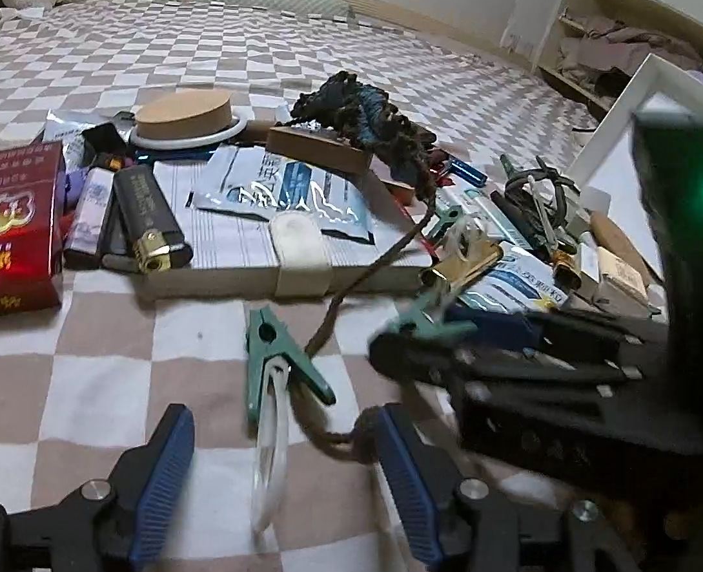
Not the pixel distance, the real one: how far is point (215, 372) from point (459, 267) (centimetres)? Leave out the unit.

15.3

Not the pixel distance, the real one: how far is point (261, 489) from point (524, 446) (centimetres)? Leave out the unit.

7.9

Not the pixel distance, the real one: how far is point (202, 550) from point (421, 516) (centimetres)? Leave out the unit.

6.7

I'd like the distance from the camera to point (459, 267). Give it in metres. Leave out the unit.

0.231

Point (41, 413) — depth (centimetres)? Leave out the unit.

10.0

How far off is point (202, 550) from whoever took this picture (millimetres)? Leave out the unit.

91

